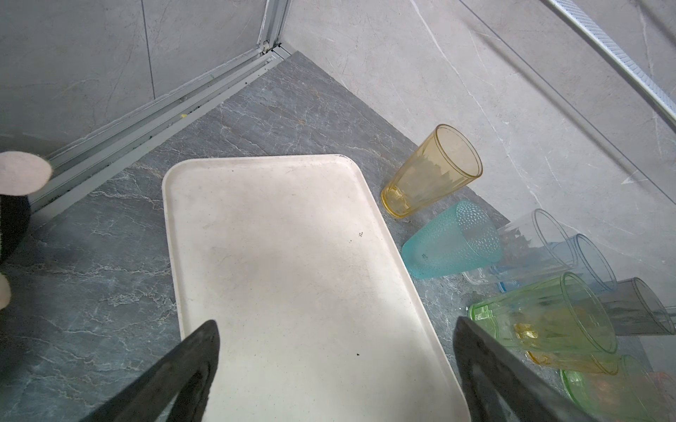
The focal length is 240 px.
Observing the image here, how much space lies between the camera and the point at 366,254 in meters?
0.338

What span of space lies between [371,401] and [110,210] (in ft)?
1.039

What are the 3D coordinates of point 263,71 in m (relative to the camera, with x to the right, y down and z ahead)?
(-0.134, -0.221, 0.428)

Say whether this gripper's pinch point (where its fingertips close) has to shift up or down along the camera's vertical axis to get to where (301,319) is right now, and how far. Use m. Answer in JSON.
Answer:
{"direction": "down", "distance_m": 0.069}

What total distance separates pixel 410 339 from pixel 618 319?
15.86 inches

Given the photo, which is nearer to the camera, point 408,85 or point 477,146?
point 408,85

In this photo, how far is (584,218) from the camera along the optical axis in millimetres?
550

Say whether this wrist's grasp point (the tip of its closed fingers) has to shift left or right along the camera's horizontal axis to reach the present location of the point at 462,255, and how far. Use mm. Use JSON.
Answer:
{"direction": "right", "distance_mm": 148}

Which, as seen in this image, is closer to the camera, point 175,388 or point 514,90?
point 175,388

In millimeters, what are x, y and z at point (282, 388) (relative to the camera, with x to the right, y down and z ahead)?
(-51, 163, 221)

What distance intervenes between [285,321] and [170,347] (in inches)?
3.90

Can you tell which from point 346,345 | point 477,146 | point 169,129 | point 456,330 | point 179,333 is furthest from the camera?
point 477,146

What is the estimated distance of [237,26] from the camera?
0.423 metres

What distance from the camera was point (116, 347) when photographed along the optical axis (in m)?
0.185

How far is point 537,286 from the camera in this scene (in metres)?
0.305

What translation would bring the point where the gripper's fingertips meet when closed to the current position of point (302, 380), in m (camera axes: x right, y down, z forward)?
(-0.034, 0.113, 0.136)

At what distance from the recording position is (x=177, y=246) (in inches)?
9.30

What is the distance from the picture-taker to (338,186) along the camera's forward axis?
0.374m

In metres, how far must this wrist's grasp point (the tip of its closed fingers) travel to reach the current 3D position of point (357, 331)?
0.207

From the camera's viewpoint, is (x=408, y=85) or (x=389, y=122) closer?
(x=408, y=85)

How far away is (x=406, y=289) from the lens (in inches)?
13.37

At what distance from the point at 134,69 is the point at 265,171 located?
0.643 feet

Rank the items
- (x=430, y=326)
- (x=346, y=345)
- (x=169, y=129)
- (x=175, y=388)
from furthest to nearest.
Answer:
(x=430, y=326), (x=169, y=129), (x=346, y=345), (x=175, y=388)

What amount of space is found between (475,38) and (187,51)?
0.472 metres

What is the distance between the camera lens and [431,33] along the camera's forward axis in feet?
1.411

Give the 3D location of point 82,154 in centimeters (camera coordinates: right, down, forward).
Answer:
(-29.2, -5.1, 27.0)

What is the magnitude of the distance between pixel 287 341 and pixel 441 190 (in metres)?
0.254
